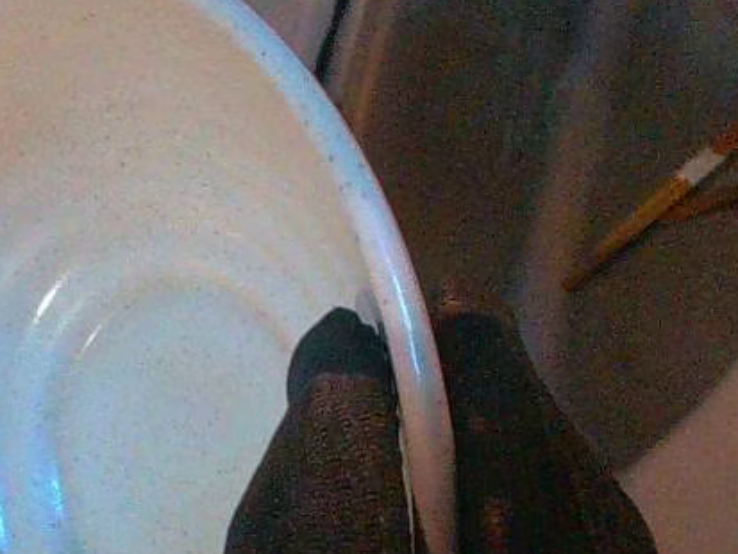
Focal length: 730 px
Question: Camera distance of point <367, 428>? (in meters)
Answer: 0.067 meters

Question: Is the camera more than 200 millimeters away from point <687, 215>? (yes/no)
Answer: yes

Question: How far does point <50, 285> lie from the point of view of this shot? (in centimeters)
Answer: 15.7 centimeters

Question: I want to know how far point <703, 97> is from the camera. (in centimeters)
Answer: 46.8 centimeters

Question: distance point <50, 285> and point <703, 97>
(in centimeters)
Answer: 43.6 centimeters

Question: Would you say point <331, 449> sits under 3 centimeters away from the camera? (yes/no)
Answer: no

